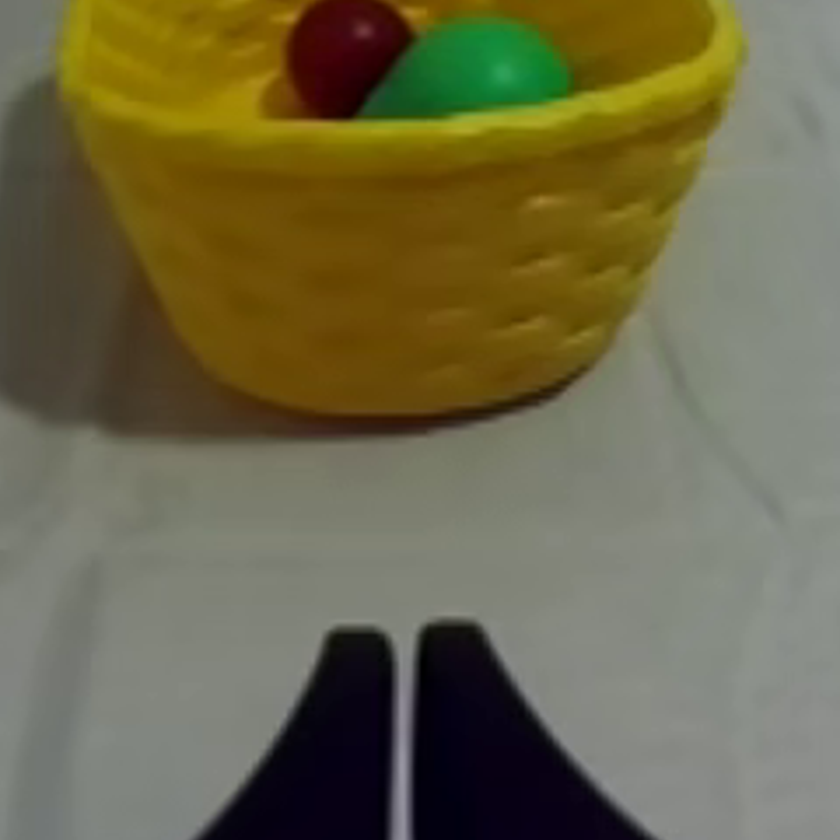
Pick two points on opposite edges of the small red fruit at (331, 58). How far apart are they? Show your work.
True size: about 4.6 cm
Opposite edges: (298, 101), (376, 2)
Apparent size = sqrt((376 - 298)^2 + (101 - 2)^2) = 126 px
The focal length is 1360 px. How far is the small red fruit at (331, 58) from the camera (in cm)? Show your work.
Depth = focal length * true size / apparent size = 1360 * 4.6 / 126 = 49.7 cm
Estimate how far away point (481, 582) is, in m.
0.35
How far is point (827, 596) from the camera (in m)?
0.33
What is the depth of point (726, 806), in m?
0.29
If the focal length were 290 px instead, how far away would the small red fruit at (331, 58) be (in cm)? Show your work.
Depth = focal length * true size / apparent size = 290 * 4.6 / 126 = 10.6 cm
